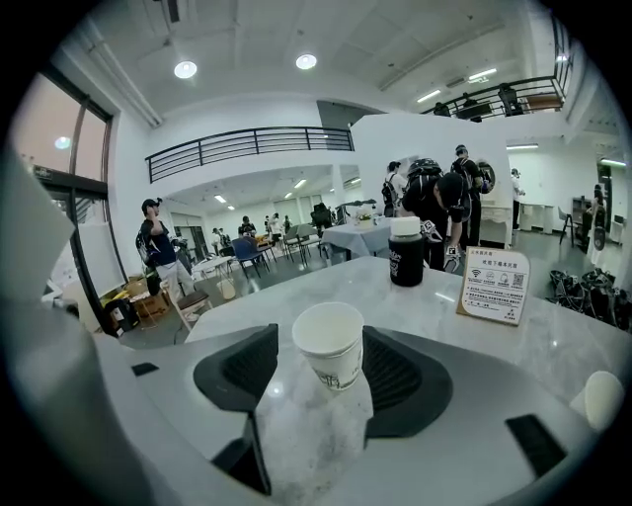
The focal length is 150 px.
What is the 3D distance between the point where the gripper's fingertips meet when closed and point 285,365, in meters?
0.148

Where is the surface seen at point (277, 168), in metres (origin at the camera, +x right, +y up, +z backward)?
(-1.076, 2.290, -3.544)

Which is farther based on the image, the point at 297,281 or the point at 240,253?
the point at 240,253

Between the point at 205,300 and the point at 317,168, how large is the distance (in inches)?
170.11

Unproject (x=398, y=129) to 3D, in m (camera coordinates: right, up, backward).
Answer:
(1.856, 2.918, -2.620)

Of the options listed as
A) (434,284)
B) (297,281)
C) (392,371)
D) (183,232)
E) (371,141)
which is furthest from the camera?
(183,232)

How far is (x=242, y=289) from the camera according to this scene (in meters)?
2.449

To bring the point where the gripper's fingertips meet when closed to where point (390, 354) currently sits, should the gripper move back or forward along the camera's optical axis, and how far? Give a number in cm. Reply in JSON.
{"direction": "back", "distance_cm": 4.4}

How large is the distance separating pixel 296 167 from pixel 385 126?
8.446ft

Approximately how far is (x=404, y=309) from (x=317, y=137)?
16.799 feet

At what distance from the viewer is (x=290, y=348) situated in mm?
225

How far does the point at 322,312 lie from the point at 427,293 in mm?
264

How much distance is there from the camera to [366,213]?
1070 millimetres

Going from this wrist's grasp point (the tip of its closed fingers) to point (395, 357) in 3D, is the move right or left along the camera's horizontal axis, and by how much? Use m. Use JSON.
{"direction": "right", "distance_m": 0.044}

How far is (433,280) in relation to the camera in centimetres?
31.7

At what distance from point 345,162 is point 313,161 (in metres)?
1.042

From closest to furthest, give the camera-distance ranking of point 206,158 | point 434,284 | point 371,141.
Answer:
point 434,284 < point 206,158 < point 371,141

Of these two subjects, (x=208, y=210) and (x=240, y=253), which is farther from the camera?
(x=208, y=210)

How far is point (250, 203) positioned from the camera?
5.028 meters

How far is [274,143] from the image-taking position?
11.272 ft

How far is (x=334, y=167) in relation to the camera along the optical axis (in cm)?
407.9

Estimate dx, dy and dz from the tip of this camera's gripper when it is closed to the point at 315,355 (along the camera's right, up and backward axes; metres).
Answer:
(0.004, -0.035, -0.010)

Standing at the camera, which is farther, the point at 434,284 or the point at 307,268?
the point at 307,268

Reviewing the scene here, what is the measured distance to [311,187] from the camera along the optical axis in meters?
5.132

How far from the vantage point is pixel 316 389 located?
5.90 inches

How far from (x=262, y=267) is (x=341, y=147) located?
14.317ft

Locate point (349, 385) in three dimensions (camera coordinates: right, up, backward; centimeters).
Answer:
(3.6, -15.7, -14.3)
